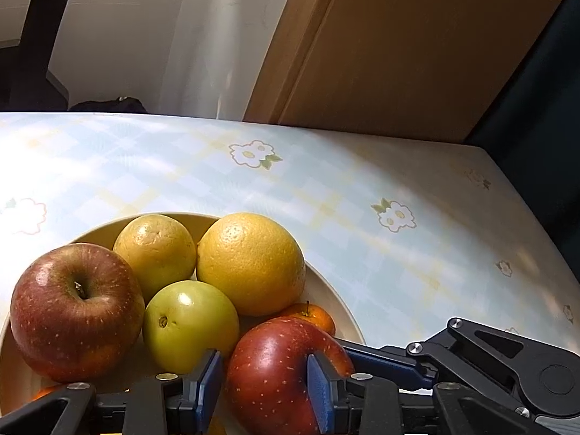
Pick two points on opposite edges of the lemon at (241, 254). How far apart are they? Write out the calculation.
Physical span ~ 5.9 cm
Endpoints: (209, 228), (296, 298)
Apparent span = sqrt((296 - 209)**2 + (298 - 228)**2) = 112 px
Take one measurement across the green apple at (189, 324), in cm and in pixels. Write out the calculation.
Physical span ~ 4.6 cm
Endpoints: (144, 342), (234, 307)
Apparent span = sqrt((234 - 144)**2 + (342 - 307)**2) = 97 px
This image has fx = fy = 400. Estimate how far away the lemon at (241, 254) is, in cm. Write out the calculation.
Distance = focal length * physical span / apparent span = 400 * 5.9 / 112 = 21.1 cm
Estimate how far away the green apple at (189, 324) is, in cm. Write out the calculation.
Distance = focal length * physical span / apparent span = 400 * 4.6 / 97 = 19.0 cm
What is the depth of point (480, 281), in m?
0.334
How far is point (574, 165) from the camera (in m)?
0.436
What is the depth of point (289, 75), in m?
0.367
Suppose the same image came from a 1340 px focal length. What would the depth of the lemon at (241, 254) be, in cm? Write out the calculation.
Distance = focal length * physical span / apparent span = 1340 * 5.9 / 112 = 70.6 cm
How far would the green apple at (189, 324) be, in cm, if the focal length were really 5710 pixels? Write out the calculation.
Distance = focal length * physical span / apparent span = 5710 * 4.6 / 97 = 270.8 cm
